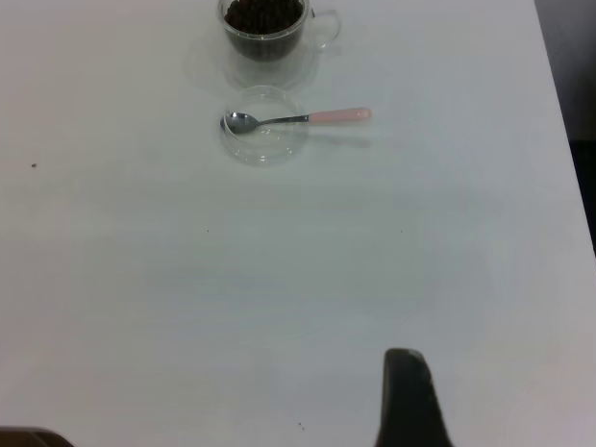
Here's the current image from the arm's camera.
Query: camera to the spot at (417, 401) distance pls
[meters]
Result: 0.100 meters
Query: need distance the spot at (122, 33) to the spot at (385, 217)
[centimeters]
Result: 37.1 centimeters
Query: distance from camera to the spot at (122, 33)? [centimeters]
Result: 66.7 centimeters
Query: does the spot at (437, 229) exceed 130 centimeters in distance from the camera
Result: no
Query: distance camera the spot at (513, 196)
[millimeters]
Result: 549 millimeters
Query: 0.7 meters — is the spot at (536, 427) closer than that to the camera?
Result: yes
